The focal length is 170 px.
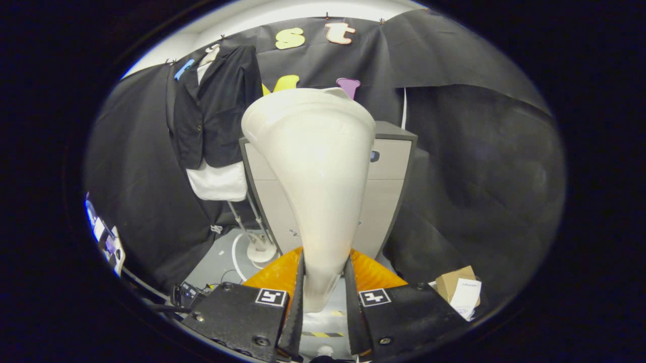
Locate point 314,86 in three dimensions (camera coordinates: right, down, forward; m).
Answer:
(-0.076, -0.688, 0.798)

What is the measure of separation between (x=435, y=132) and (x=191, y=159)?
1.125 m

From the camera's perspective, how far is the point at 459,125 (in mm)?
461

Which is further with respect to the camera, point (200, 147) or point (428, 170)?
point (428, 170)

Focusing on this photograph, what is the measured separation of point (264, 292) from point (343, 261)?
0.230ft

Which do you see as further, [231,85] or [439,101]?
[439,101]

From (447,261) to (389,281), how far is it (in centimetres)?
84.5

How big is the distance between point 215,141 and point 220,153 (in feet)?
0.188

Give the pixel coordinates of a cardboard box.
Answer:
(456, 287)

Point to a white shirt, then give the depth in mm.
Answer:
[219, 181], 573 mm

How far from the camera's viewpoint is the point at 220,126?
47.5 centimetres

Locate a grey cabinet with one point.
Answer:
(388, 176)

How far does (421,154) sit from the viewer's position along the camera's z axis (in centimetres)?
80.6

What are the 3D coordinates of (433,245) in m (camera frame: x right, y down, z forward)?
(0.575, 0.359, 0.711)

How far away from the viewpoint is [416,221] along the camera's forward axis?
88.2 cm

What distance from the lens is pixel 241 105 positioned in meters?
0.462

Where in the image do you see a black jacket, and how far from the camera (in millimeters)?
[217, 111], 444 millimeters

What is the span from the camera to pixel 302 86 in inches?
31.12

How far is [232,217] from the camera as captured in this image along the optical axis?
1.000 m

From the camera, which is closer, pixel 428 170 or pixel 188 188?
pixel 428 170

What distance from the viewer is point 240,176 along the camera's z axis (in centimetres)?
56.0
